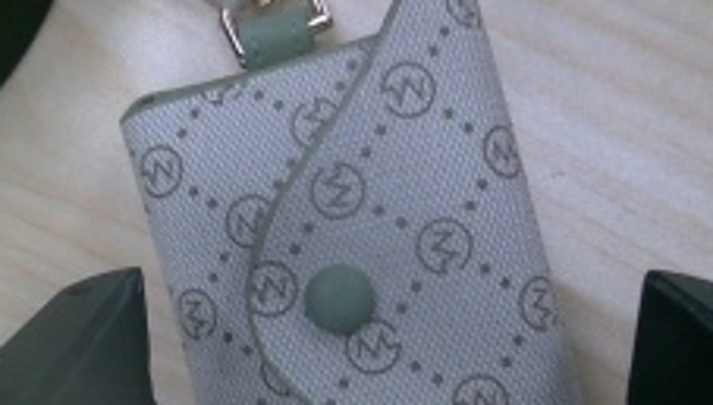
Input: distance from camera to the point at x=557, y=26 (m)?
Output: It's roughly 0.127 m from the lens.
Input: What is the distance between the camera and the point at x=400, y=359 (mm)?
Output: 100 mm, roughly.
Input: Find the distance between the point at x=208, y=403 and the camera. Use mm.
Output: 109 mm from the camera.
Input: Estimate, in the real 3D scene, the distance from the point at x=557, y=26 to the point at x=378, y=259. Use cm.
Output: That's roughly 5.8 cm.
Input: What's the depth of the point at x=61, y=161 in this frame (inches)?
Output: I'd estimate 5.2 in.
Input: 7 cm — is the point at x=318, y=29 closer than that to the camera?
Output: no
